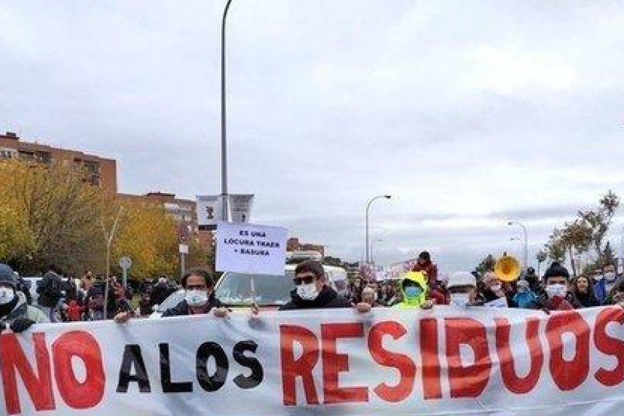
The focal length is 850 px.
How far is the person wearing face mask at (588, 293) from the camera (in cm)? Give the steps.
Edges: (583, 274), (583, 307)
Physical size ≈ 32.1 cm
Apparent size = 307 − 274 = 33 px
Distance = focal length × physical size ÷ apparent size = 850 × 32.1 ÷ 33 = 826.8 cm
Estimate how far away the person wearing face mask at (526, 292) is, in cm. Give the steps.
Edges: (525, 280), (525, 308)
Physical size ≈ 29.1 cm
Apparent size = 308 − 280 = 28 px
Distance = focal length × physical size ÷ apparent size = 850 × 29.1 ÷ 28 = 883.4 cm
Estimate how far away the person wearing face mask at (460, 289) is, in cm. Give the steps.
Edges: (461, 271), (461, 306)
Physical size ≈ 26.2 cm
Apparent size = 306 − 271 = 35 px
Distance = focal length × physical size ÷ apparent size = 850 × 26.2 ÷ 35 = 636.3 cm
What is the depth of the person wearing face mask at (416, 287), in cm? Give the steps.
Edges: (394, 304), (433, 304)
Physical size ≈ 29.4 cm
Apparent size = 433 − 394 = 39 px
Distance = focal length × physical size ÷ apparent size = 850 × 29.4 ÷ 39 = 640.8 cm
